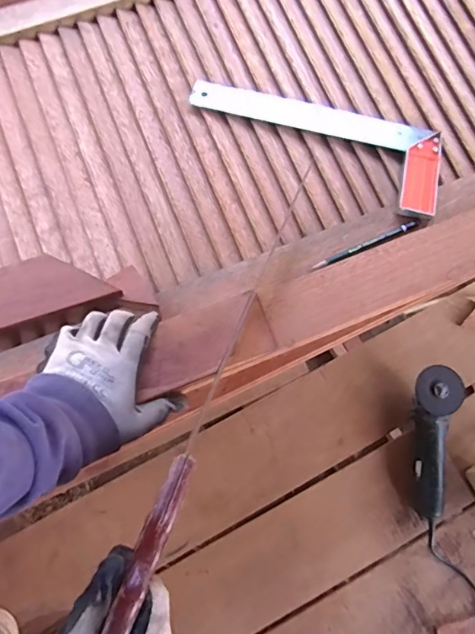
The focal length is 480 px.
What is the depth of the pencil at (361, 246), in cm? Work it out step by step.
Opposite edges: (313, 269), (420, 221)
Actual span across the view: about 13.0 cm
Span in the image = sqrt((420 - 313)^2 + (269 - 221)^2) = 117 px
Depth = focal length * actual span / span in the image = 480 * 13.0 / 117 = 53.3 cm
